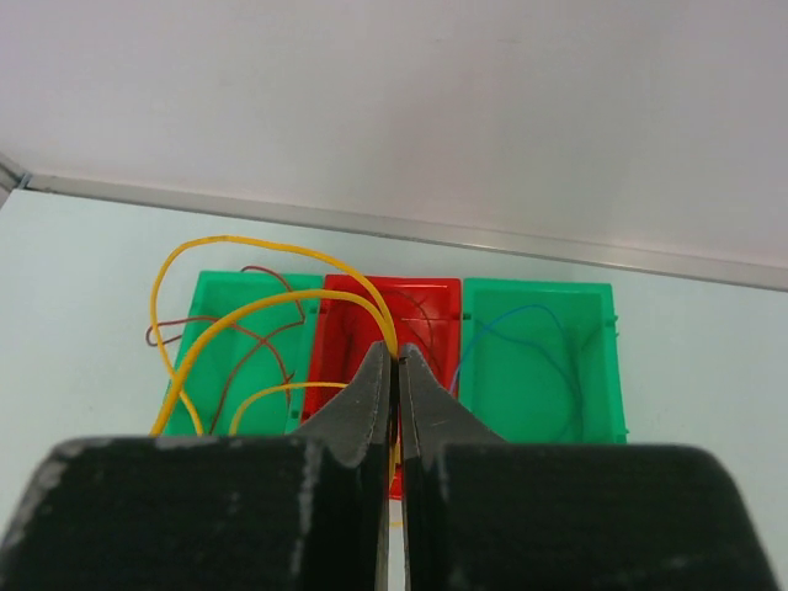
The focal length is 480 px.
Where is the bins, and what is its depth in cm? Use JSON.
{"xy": [543, 286], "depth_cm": 39.7}
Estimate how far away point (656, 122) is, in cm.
34.5
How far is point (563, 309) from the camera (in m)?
0.41
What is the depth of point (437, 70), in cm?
34.8
